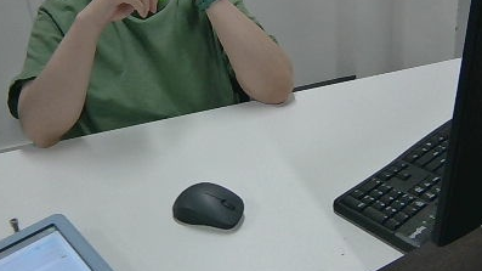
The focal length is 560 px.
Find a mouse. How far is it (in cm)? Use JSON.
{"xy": [205, 204], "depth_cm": 79.4}
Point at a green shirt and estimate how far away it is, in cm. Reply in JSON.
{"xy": [160, 67], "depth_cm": 113.4}
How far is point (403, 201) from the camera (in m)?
0.784
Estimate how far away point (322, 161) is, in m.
0.918
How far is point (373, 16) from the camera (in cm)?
224.8
